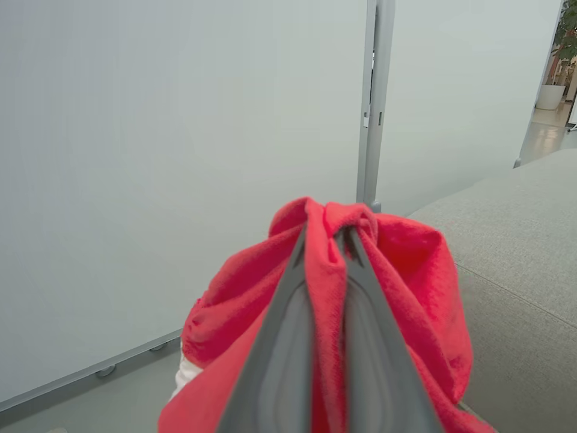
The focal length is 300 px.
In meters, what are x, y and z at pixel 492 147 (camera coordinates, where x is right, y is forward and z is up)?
(0.831, 1.091, 0.283)

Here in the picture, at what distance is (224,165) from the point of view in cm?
58.3

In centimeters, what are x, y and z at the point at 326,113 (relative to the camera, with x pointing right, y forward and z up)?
(8.9, 65.5, 23.5)

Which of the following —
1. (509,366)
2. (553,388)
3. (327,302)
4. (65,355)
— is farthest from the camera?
(65,355)

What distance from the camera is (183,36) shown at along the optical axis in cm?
45.9

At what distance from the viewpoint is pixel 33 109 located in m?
0.410

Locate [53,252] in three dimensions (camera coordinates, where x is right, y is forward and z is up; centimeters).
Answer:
(-37.3, 49.6, -5.7)

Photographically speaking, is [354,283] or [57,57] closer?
[354,283]

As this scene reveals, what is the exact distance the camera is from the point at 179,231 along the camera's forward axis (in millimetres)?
590

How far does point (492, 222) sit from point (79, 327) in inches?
30.14

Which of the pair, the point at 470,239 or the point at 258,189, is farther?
the point at 258,189

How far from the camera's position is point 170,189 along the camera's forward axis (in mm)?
549

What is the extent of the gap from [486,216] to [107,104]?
25.68 inches

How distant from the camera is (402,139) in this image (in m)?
0.809

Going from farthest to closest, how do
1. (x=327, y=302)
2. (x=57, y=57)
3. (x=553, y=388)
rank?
(x=57, y=57)
(x=553, y=388)
(x=327, y=302)

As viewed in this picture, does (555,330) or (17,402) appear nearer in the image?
(555,330)

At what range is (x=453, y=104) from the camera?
86.2cm

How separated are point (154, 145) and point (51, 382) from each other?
0.487 meters

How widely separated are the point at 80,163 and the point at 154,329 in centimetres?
36.7

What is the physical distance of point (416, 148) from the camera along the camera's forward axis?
33.72 inches

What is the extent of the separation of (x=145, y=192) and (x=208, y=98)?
0.195 meters

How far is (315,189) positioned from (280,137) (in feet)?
0.548

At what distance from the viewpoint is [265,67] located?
0.545m
